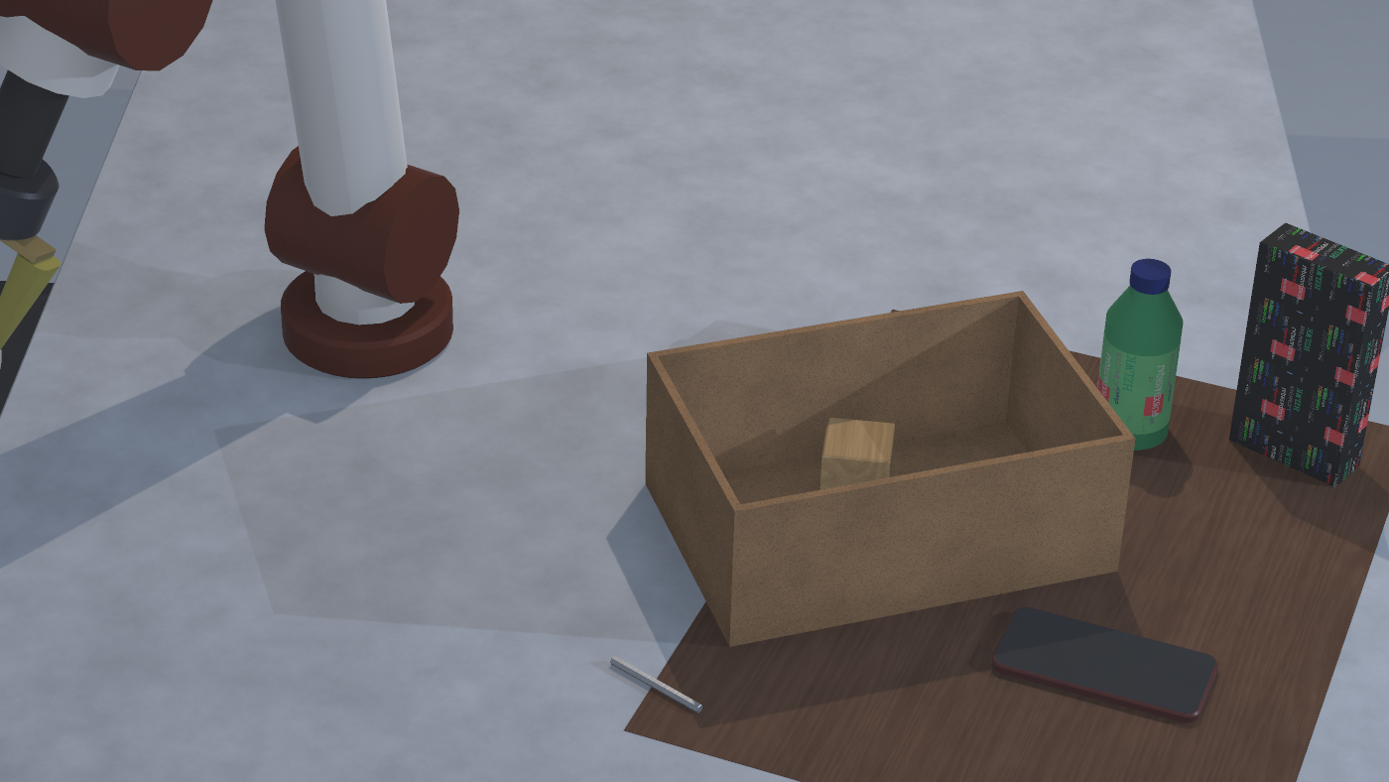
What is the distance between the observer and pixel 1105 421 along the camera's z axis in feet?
6.879

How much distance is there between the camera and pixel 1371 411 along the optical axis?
154.58 inches

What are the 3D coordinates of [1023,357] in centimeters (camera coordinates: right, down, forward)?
(25.1, -2.5, 222.7)

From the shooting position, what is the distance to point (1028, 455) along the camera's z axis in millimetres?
2048

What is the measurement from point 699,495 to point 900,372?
23.5 centimetres

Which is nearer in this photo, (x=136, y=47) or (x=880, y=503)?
(x=136, y=47)

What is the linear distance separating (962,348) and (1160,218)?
39.3cm

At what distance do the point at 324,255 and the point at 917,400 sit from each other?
0.474 m

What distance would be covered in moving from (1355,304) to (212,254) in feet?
3.118

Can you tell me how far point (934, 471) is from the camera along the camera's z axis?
79.89 inches

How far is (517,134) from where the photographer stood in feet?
8.660

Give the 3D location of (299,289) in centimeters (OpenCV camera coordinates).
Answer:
(-32.0, -8.2, 235.8)

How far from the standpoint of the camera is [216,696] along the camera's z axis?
2.002 m

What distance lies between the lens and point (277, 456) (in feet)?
7.315

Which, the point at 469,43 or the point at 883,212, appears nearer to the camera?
the point at 883,212

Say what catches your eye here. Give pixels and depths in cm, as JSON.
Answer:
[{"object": "block", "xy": [856, 452], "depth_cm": 215.9}]

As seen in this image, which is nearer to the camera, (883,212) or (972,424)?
(972,424)

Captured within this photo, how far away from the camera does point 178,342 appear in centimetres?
235.4
